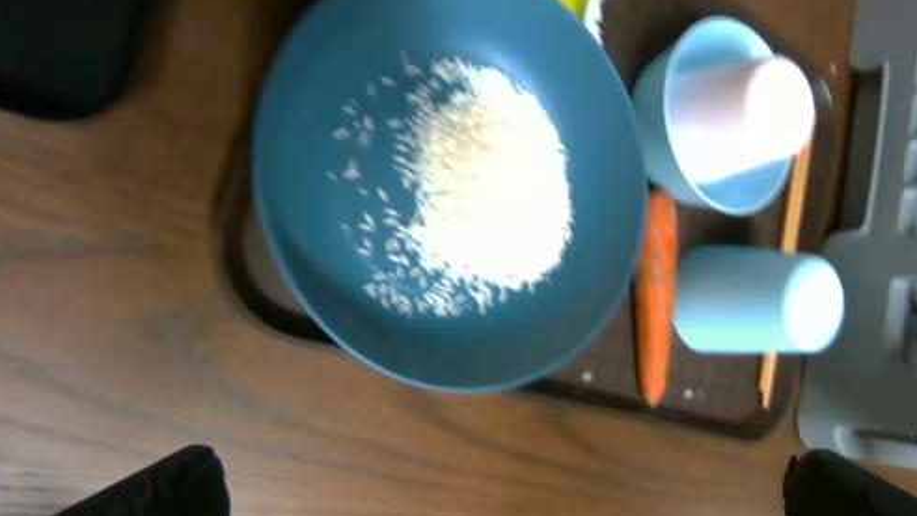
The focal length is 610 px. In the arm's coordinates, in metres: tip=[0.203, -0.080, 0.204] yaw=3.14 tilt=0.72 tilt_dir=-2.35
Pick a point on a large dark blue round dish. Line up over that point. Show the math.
Large dark blue round dish: at (424, 8)
Going straight down, the gripper lands at: (260, 350)
Offset right in the picture ~ 0.069 m
Offset up in the picture ~ 0.168 m
Picture right, in the arm's axes = (cos(yaw), sin(yaw)) = (cos(3.14), sin(3.14)) = (-1.000, 0.002)
Picture up, in the arm's axes = (-sin(yaw), cos(yaw)) = (-0.002, -1.000)
Move = offset right * picture right + offset up * picture up = 0.069 * (-1.000, 0.002) + 0.168 * (-0.002, -1.000) = (-0.069, -0.168) m
Goal = tip + move = (0.203, -0.080) + (-0.069, -0.168) = (0.134, -0.248) m
Distance to move = sqrt((-0.069)**2 + (-0.168)**2) = 0.182 m
Lined up to begin with (within 0.02 m)? 0.182 >= 0.02, so no
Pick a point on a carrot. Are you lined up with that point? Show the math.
Carrot: at (660, 241)
Going straight down, the gripper lands at: (260, 350)
Offset right in the picture ~ 0.220 m
Offset up in the picture ~ 0.059 m
Picture right, in the arm's axes = (cos(yaw), sin(yaw)) = (cos(3.14), sin(3.14)) = (-1.000, 0.002)
Picture up, in the arm's axes = (-sin(yaw), cos(yaw)) = (-0.002, -1.000)
Move = offset right * picture right + offset up * picture up = 0.220 * (-1.000, 0.002) + 0.059 * (-0.002, -1.000) = (-0.220, -0.059) m
Goal = tip + move = (0.203, -0.080) + (-0.220, -0.059) = (-0.017, -0.139) m
Distance to move = sqrt((-0.220)**2 + (-0.059)**2) = 0.228 m
Lined up (within 0.02 m)? 0.228 >= 0.02, so no
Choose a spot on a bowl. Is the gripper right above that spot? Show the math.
Bowl: at (718, 41)
Going straight down, the gripper lands at: (260, 350)
Offset right in the picture ~ 0.254 m
Offset up in the picture ~ 0.184 m
Picture right, in the arm's axes = (cos(yaw), sin(yaw)) = (cos(3.14), sin(3.14)) = (-1.000, 0.002)
Picture up, in the arm's axes = (-sin(yaw), cos(yaw)) = (-0.002, -1.000)
Move = offset right * picture right + offset up * picture up = 0.254 * (-1.000, 0.002) + 0.184 * (-0.002, -1.000) = (-0.254, -0.183) m
Goal = tip + move = (0.203, -0.080) + (-0.254, -0.183) = (-0.051, -0.263) m
Distance to move = sqrt((-0.254)**2 + (-0.183)**2) = 0.313 m
Lined up (within 0.02 m)? 0.313 >= 0.02, so no
